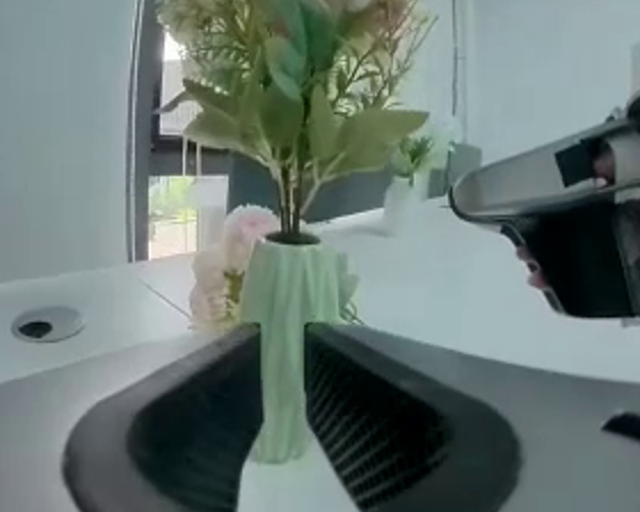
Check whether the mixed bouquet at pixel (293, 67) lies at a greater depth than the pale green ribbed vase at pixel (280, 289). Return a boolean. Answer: False
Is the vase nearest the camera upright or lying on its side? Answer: The vase nearest the camera is upright.
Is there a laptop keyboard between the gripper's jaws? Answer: No, there isn't.
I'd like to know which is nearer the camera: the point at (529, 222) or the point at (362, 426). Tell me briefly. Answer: Looks like the point at (362, 426).
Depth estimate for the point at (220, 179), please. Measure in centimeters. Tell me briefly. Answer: The camera is 86.6 centimeters from the point at (220, 179).
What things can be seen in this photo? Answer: A pale green vase of flowers and leaves, pink blooms behind it, another plant in a white vase, a white table, a window, black gripper jaws and part of a grey and black device held in a hand are in view.
